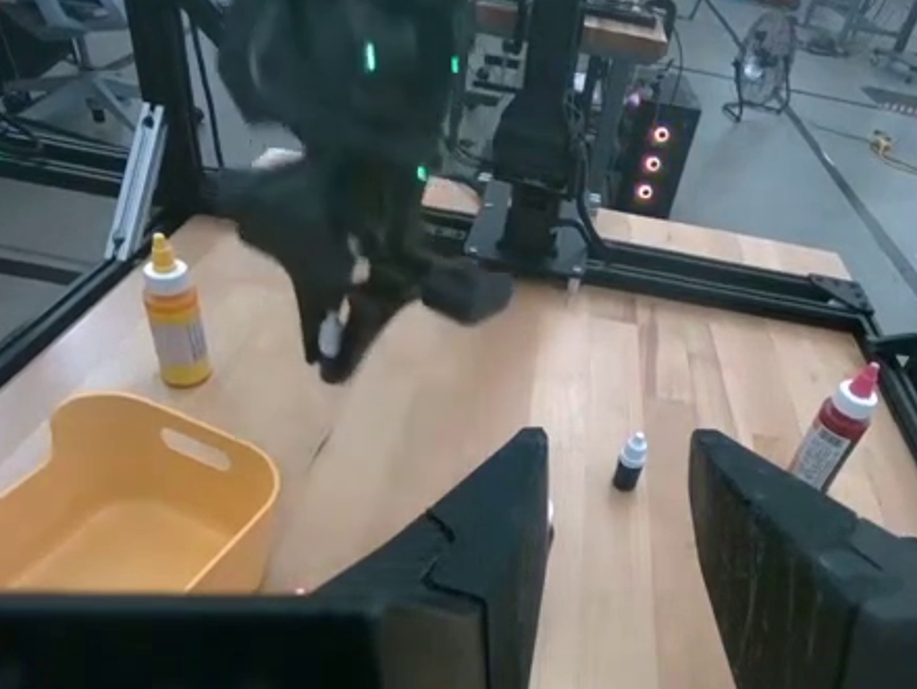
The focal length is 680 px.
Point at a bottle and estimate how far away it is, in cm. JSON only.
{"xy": [169, 290], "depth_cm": 45.8}
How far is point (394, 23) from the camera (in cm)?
28.2
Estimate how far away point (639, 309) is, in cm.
69.9
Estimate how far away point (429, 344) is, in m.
0.594
